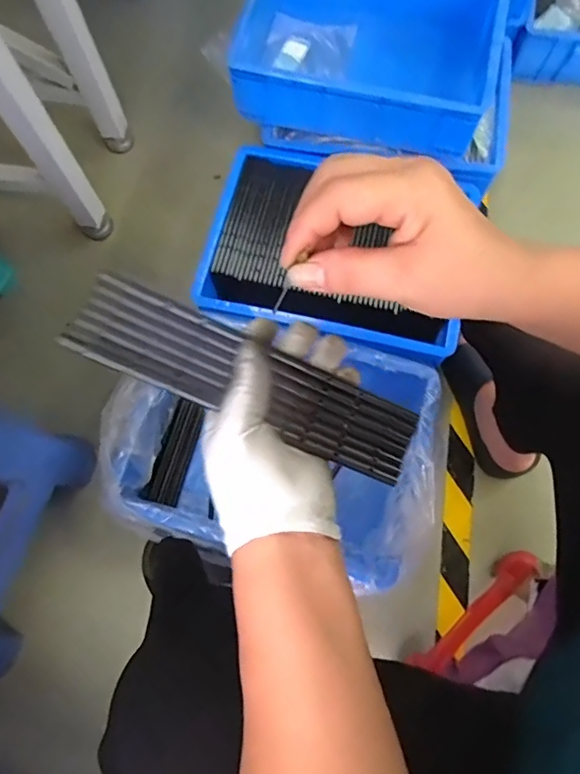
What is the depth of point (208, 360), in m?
0.315
